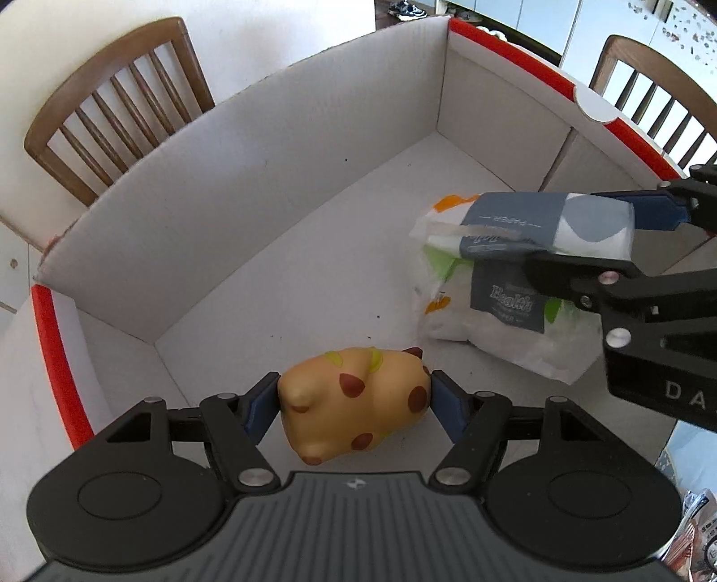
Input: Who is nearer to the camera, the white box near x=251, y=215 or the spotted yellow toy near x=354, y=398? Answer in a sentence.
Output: The spotted yellow toy is nearer.
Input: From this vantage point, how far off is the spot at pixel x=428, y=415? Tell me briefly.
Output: About 17.2 cm from the camera.
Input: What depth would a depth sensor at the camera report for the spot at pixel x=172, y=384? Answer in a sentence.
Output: Its depth is about 18.0 cm.
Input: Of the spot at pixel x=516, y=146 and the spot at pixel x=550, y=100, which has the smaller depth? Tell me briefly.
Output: The spot at pixel x=550, y=100, it seems.
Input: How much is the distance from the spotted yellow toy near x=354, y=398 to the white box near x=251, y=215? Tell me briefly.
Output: Roughly 12.1 cm.
